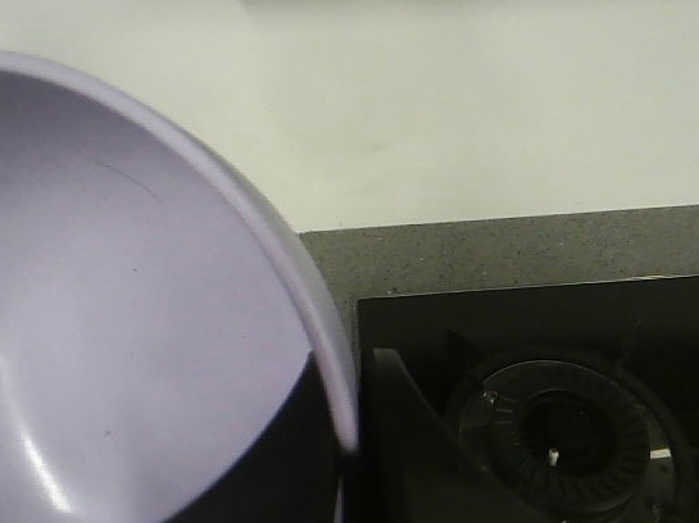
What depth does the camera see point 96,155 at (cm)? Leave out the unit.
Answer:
12.9
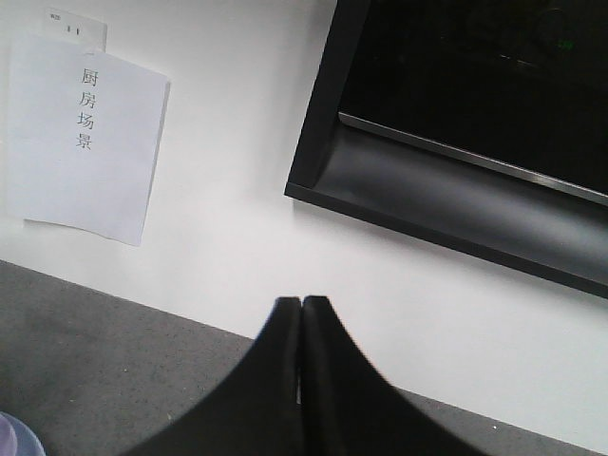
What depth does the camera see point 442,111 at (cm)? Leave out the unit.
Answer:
54.3
